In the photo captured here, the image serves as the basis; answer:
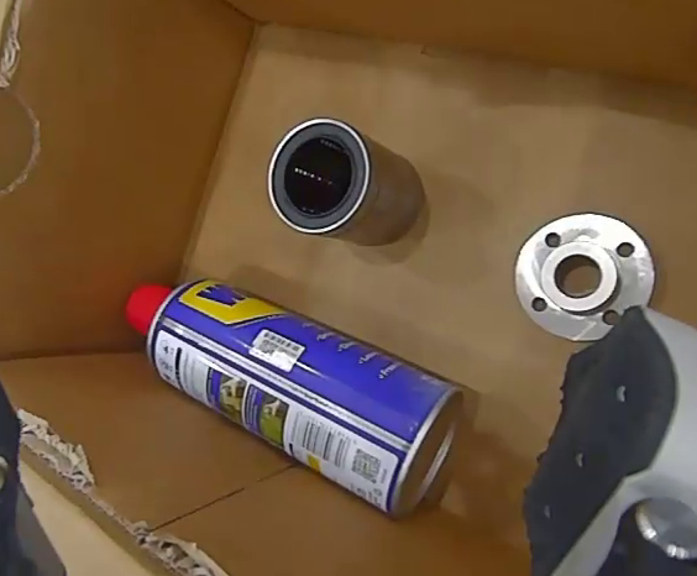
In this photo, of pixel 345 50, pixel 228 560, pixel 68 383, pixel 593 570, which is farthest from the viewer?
pixel 345 50

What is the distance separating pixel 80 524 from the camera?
20.3 cm

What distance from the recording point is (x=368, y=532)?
0.813 feet

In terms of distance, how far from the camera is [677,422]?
0.077 m

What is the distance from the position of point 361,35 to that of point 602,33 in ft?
0.455

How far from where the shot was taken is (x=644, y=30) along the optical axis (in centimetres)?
21.4

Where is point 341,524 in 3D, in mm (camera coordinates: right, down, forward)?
(-4, 101, 247)

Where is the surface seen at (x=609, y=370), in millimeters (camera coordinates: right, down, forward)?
(41, 13, 95)

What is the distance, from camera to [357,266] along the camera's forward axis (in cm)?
33.0

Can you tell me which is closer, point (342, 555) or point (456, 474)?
point (342, 555)

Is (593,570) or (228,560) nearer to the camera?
(593,570)

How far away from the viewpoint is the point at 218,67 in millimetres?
348

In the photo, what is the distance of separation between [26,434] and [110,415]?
0.138 ft

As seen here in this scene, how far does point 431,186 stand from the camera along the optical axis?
312mm

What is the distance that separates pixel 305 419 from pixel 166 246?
0.161m

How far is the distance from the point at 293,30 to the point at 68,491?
0.279m

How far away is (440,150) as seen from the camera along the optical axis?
1.022ft

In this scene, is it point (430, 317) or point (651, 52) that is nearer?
point (651, 52)

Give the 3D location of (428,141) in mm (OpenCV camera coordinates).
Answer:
(40, -76, 315)

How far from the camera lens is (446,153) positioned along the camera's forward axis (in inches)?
12.19

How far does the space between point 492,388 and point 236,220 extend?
0.598 ft

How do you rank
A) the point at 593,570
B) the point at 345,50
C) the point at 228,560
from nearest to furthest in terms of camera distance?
1. the point at 593,570
2. the point at 228,560
3. the point at 345,50

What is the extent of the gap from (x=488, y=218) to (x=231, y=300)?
138 mm
